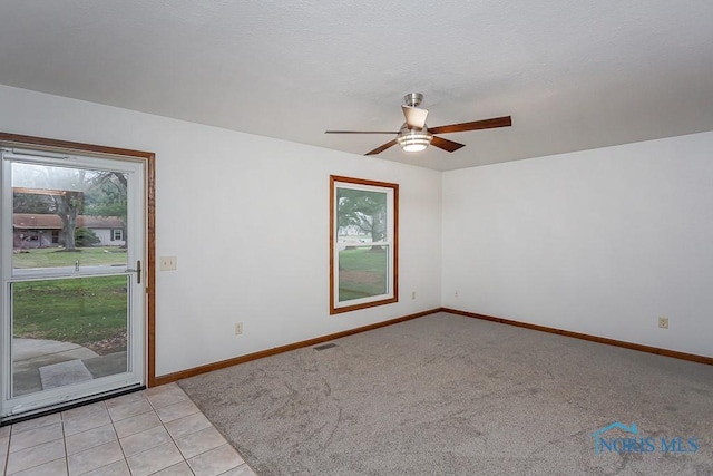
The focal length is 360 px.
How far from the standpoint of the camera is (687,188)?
3.79 m

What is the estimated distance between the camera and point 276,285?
3975 millimetres

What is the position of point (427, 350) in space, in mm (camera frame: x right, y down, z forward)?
(800, 1273, 4027)

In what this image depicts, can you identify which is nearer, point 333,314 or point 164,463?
point 164,463

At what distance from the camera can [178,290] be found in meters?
3.29

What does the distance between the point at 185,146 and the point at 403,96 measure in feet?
6.76

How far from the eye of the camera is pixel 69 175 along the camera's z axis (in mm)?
2844

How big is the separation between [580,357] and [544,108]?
8.65ft

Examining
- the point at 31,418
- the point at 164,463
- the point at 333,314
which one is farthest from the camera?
the point at 333,314

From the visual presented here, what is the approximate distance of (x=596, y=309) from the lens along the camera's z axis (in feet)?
14.5

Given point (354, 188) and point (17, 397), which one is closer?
point (17, 397)

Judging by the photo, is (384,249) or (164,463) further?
(384,249)

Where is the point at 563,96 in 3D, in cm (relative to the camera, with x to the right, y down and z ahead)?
(156, -107, 270)

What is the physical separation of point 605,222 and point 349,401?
3750 mm

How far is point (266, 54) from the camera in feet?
6.84

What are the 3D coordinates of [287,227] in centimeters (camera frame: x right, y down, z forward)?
(-78, -11, 407)

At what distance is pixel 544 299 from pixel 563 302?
0.23 metres

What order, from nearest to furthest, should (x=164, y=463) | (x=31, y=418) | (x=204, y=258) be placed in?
(x=164, y=463)
(x=31, y=418)
(x=204, y=258)

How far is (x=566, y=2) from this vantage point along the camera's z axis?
1.62 metres

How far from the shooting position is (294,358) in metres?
3.79

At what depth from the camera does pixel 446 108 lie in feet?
9.66

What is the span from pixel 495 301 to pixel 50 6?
18.1 feet

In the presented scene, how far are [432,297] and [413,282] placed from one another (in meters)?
0.58
